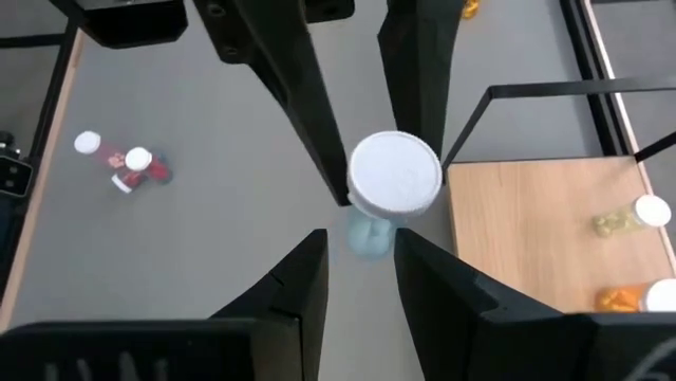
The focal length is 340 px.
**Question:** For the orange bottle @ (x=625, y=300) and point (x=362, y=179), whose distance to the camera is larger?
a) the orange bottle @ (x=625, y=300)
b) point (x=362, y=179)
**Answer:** a)

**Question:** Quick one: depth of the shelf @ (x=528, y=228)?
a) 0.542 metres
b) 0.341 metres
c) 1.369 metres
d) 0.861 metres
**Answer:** b)

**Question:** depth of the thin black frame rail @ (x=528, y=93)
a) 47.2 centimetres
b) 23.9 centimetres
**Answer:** b)

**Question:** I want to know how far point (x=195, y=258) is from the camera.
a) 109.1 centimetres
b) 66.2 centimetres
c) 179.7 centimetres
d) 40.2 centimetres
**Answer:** d)

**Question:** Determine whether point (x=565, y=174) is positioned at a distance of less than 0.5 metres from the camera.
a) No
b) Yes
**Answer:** b)

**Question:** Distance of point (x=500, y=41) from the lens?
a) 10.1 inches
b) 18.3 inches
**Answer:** b)

